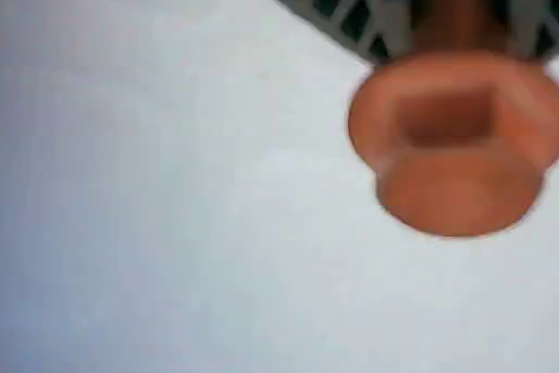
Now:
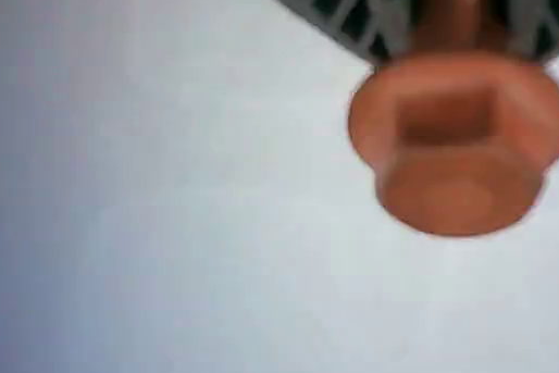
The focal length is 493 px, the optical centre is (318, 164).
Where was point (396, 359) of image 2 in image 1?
out of view
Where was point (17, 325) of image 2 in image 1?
[28, 300]
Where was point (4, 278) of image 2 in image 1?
[32, 251]
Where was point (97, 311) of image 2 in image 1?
[115, 300]
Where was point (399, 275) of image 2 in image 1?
[408, 320]
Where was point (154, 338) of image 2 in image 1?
[162, 337]
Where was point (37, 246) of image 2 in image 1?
[78, 226]
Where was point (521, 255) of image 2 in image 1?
[517, 322]
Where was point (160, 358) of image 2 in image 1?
[161, 358]
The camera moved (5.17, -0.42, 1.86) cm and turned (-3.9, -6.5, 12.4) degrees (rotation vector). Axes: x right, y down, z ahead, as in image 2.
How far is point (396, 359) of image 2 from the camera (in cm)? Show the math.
Match in image 1: out of view, so can't triangulate
Depth ≈ 25.8 cm
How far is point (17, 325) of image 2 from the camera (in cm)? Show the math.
Match in image 1: (28, 300)
Lens distortion: small
Without the rotation = (28, 300) rotated by (3.9, 6.5, -12.4) degrees = (132, 307)
Parallax in x = 132 - 17 = 115 px
Pixels from centre = 132 - 318 = -186 px
Depth = (focal length · move right - pixels from centre · move ahead) / parallax = (493 · 5.17 - (-186) · 1.86) / 115 = (2548.81 - (-345.96)) / 115 = 2894.77 / 115 = 25.2 cm
